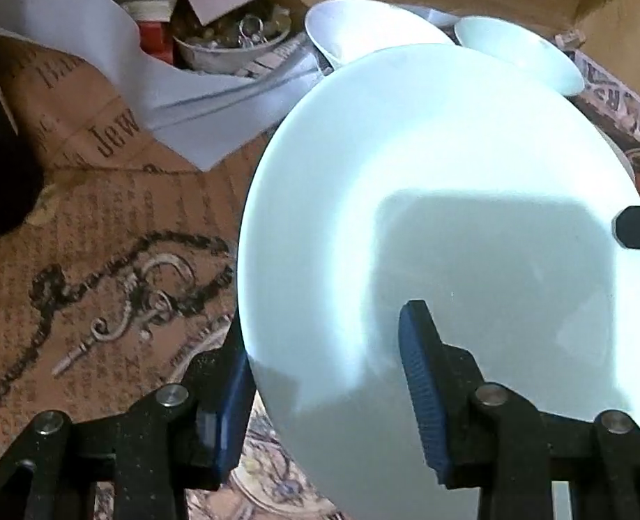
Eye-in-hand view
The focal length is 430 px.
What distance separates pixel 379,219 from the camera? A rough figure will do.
approximately 14 centimetres

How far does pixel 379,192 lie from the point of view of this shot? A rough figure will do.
approximately 14 centimetres

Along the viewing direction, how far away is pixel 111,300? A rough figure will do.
approximately 20 centimetres

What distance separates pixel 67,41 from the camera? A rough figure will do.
approximately 21 centimetres

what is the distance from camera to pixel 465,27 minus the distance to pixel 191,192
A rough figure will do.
approximately 11 centimetres

